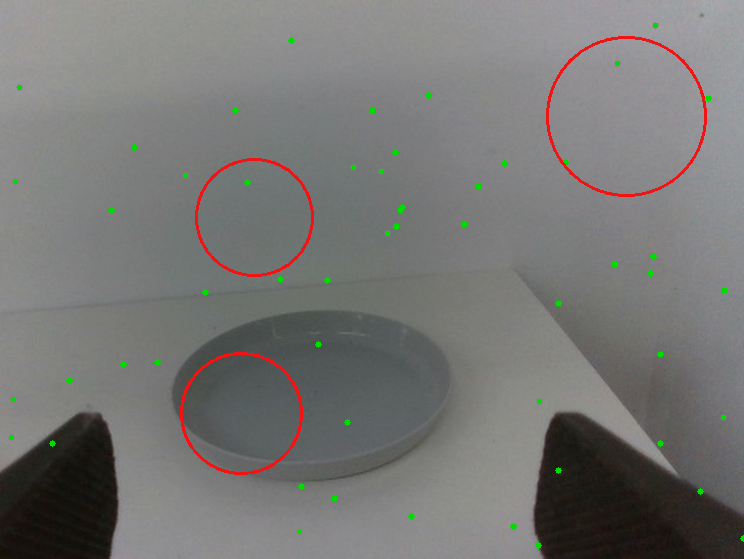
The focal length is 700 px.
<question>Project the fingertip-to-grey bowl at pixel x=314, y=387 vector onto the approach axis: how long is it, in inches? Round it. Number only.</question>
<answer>13</answer>
